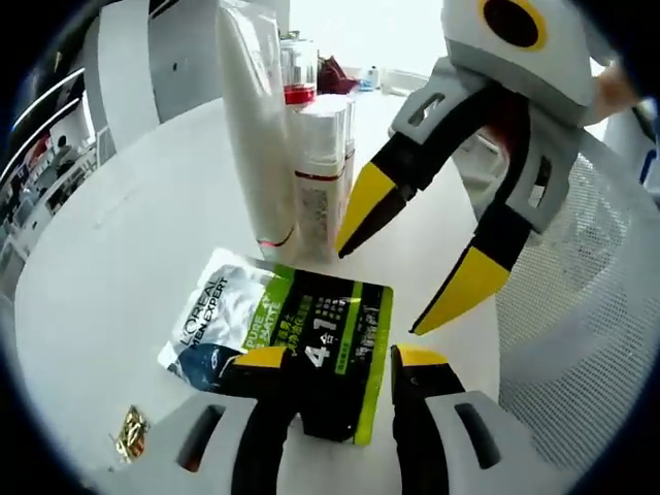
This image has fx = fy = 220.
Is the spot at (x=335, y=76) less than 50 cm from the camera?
no
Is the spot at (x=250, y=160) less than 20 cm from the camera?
yes
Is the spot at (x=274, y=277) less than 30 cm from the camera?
yes
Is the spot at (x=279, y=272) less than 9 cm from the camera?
no
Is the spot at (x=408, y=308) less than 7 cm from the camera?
no
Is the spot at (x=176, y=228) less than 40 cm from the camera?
yes
